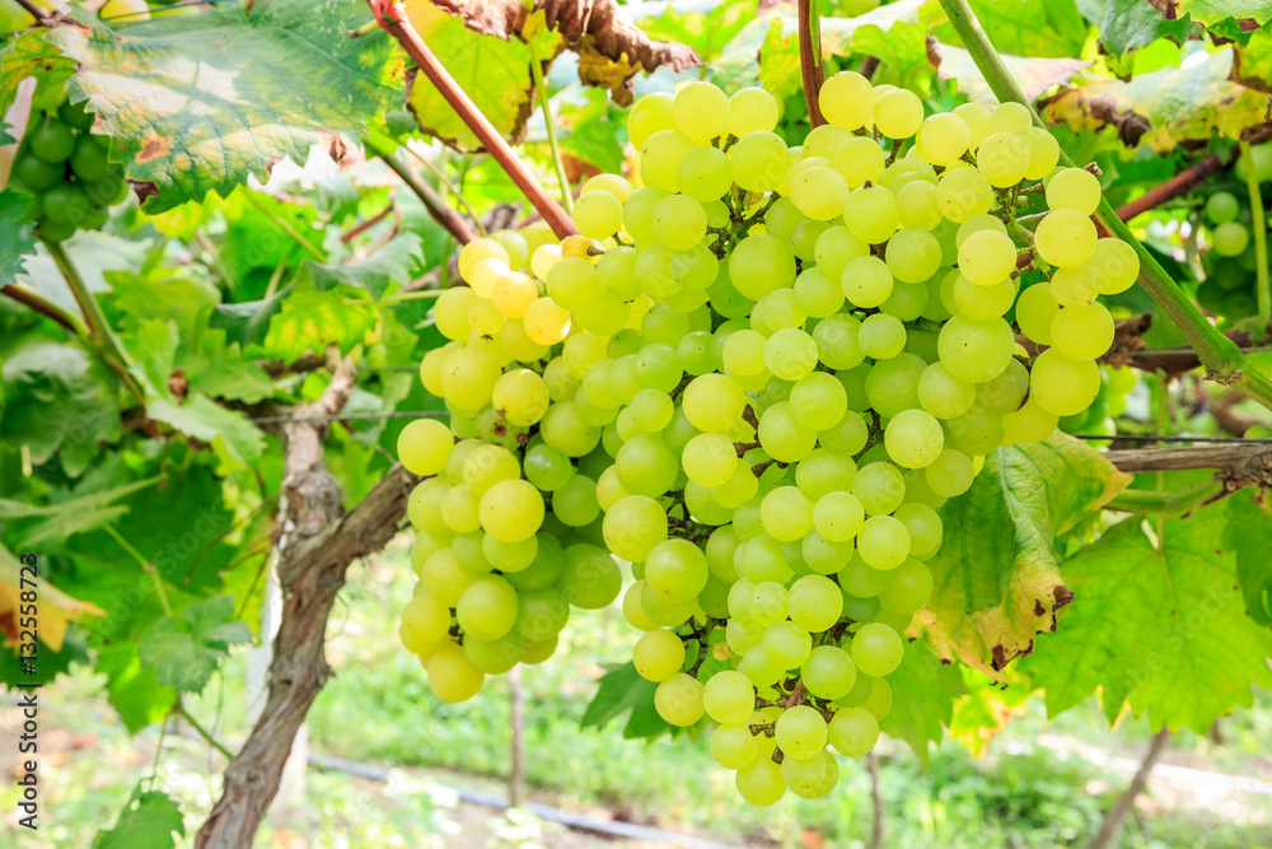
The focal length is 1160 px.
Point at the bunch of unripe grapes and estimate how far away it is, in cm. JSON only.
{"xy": [771, 393], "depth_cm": 32.0}
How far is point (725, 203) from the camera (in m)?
0.334
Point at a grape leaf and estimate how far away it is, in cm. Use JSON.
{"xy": [1010, 550], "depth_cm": 36.6}
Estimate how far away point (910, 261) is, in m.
0.296
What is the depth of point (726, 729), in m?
0.303
